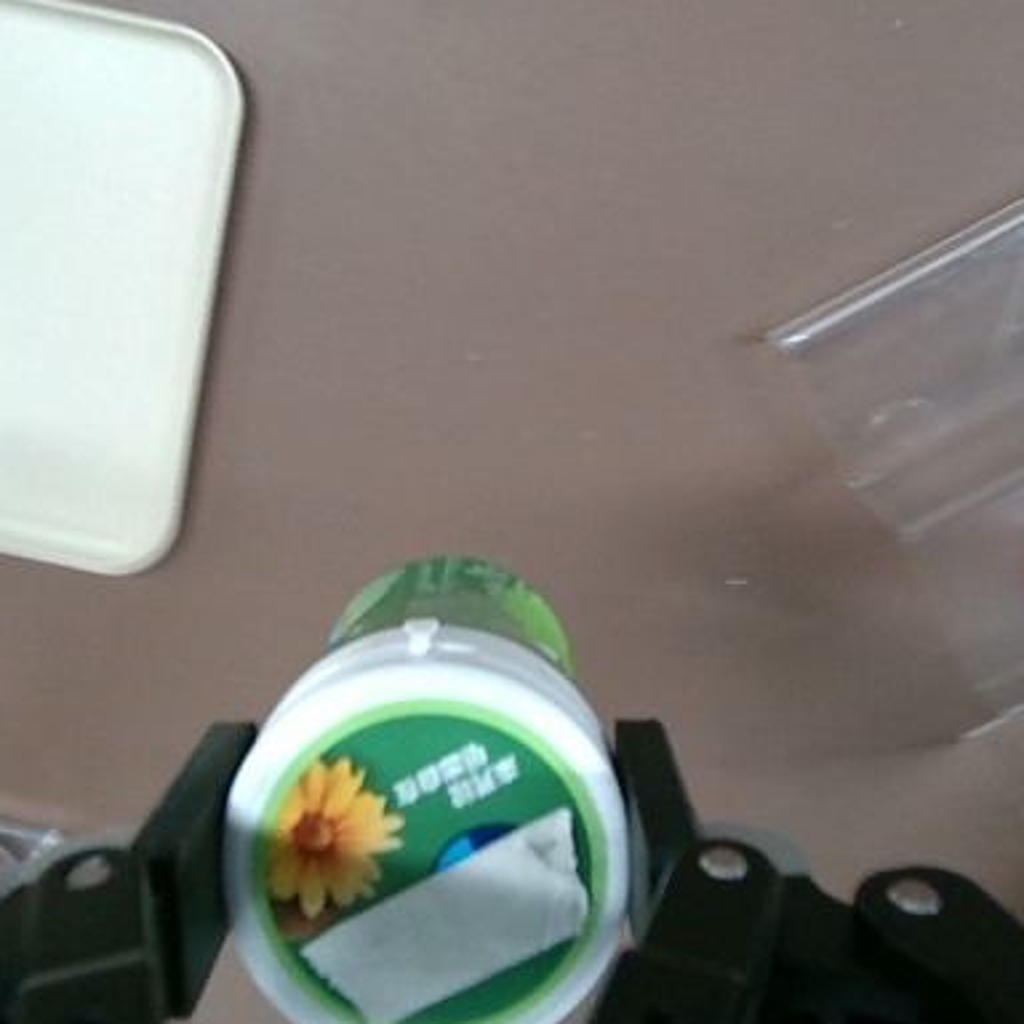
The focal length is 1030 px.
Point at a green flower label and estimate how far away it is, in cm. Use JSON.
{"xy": [428, 857], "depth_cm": 13.3}
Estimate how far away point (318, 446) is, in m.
0.514
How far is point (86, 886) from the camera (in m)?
0.102
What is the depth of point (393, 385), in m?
0.508
